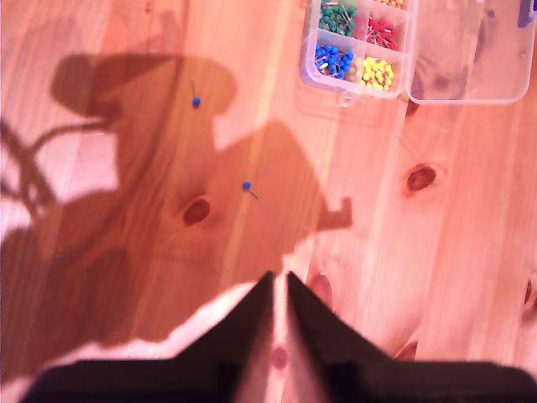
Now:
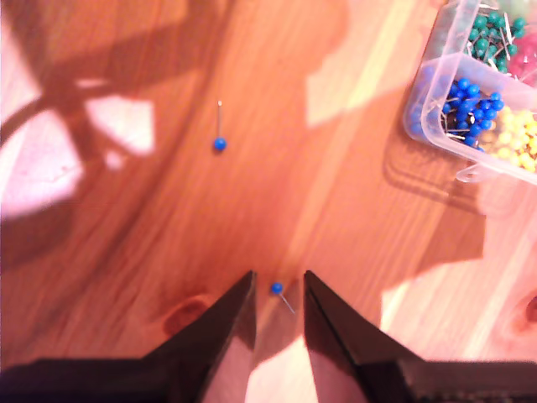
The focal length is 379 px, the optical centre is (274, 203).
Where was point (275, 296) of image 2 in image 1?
[247, 191]
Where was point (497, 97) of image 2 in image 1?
[350, 52]
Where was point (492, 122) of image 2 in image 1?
[350, 66]
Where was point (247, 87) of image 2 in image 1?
[205, 68]
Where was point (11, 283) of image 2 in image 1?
[88, 200]
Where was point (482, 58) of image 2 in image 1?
[335, 31]
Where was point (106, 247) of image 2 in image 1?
[141, 171]
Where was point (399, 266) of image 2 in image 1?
[319, 164]
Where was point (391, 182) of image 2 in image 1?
[302, 113]
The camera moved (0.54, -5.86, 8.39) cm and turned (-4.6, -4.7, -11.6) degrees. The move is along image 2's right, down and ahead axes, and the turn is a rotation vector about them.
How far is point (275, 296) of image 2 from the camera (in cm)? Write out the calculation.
Match in image 1: (247, 191)
Lens distortion: small
Without the rotation = (247, 191) rotated by (4.6, 4.7, 11.6) degrees = (284, 159)
Parallax in y = 159 - 296 = -137 px
Pixels from centre = 159 - 203 = -44 px
Depth = (focal length × move down - pixels from centre × move ahead) / parallax = (379 × (-5.86) - (-44) × 8.39) / (-137) = (-2220.94 - (-369.16)) / (-137) = -1851.78 / (-137) = 13.5 cm
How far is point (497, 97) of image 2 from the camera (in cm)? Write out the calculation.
Match in image 1: (350, 52)
Lens distortion: small
Without the rotation = (350, 52) rotated by (4.6, 4.7, 11.6) degrees = (420, 35)
Parallax in x = 420 - 497 = -77 px
Pixels from centre = 420 - 274 = 146 px
Depth = (focal length × move right - pixels from centre × move ahead) / parallax = (379 × 0.54 - 146 × 8.39) / (-77) = (204.66 - 1224.94) / (-77) = -1020.28 / (-77) = 13.3 cm
